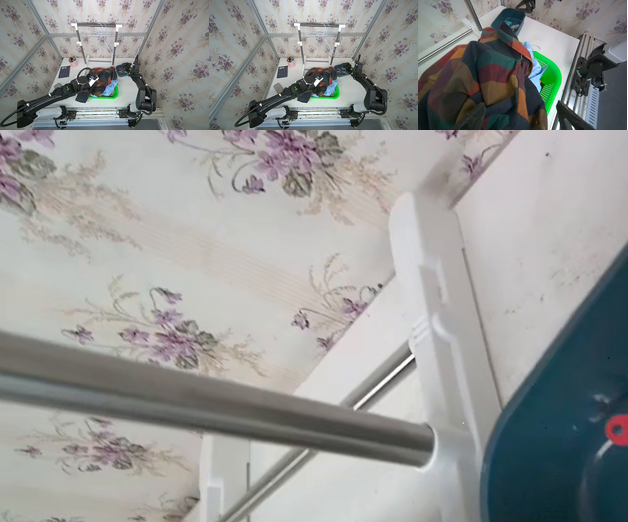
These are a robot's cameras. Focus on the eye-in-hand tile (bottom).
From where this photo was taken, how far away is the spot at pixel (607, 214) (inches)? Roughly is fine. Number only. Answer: 11
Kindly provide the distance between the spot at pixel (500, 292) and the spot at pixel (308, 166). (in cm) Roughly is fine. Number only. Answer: 18
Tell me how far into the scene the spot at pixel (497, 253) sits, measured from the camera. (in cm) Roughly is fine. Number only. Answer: 36
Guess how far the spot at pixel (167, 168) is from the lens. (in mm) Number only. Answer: 452
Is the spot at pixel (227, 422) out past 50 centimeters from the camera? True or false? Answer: False
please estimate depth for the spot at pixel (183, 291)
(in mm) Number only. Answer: 536
